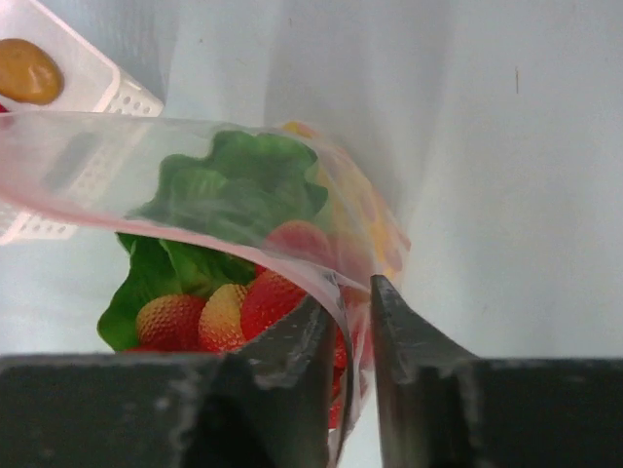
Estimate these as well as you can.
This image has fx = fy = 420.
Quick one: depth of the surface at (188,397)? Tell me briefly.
Maybe 1.3 inches.
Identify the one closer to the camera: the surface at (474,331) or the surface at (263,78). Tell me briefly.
Looks like the surface at (474,331).
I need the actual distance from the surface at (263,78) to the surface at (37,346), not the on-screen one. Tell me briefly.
About 15.8 inches.
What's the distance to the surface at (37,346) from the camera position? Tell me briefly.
Estimated at 20.3 inches.
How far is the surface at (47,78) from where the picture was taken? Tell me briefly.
About 19.6 inches.
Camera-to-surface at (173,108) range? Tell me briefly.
It's roughly 19.2 inches from the lens.
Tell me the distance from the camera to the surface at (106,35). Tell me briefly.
Roughly 20.5 inches.
